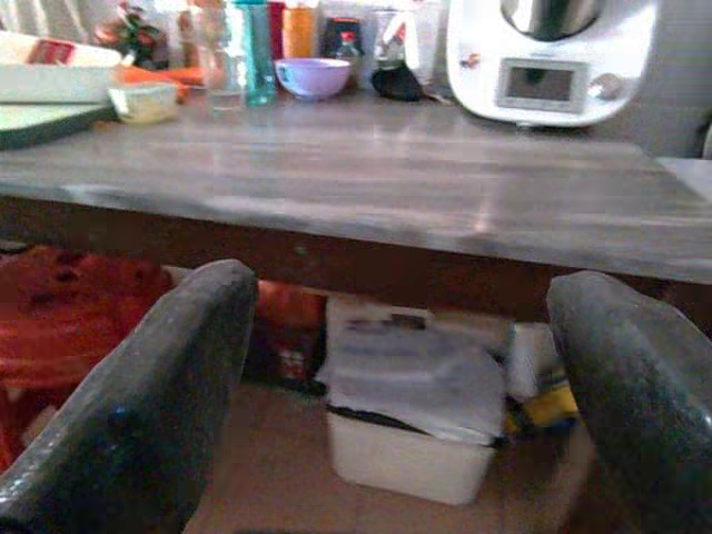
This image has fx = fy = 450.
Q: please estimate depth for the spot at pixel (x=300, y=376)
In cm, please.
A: Seen from the camera, the spot at pixel (x=300, y=376) lies at a depth of 108.9 centimeters.
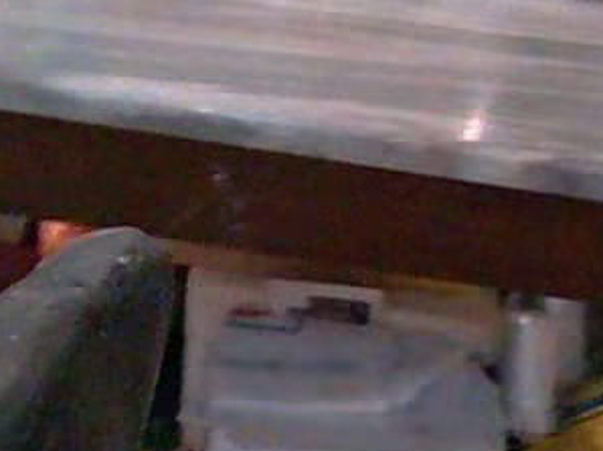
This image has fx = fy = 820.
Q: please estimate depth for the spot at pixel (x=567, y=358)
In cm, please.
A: Seen from the camera, the spot at pixel (x=567, y=358) lies at a depth of 96.1 centimeters.
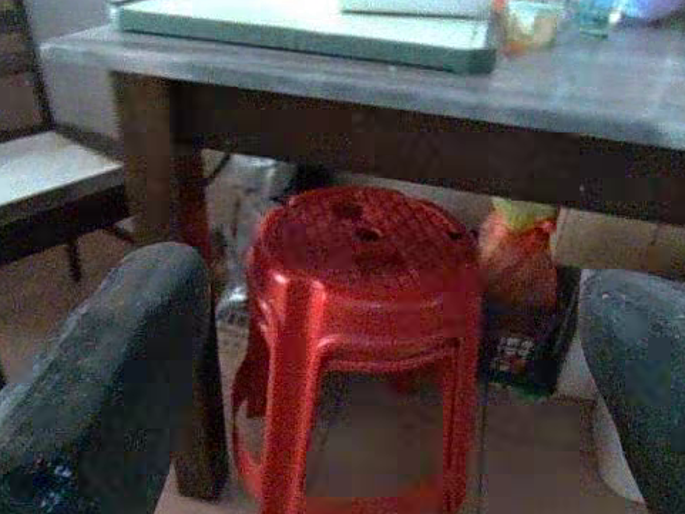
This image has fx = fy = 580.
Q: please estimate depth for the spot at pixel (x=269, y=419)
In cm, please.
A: Seen from the camera, the spot at pixel (x=269, y=419) lies at a depth of 75.0 centimeters.
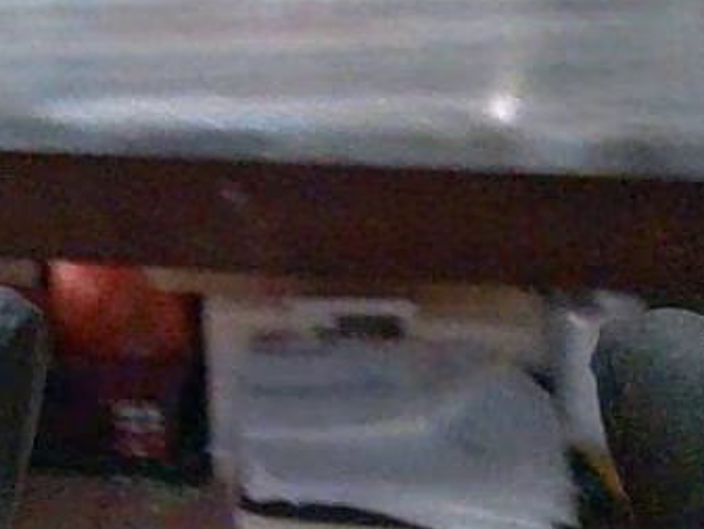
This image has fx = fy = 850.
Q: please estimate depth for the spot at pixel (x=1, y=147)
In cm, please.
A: Seen from the camera, the spot at pixel (x=1, y=147) lies at a depth of 34.8 centimeters.
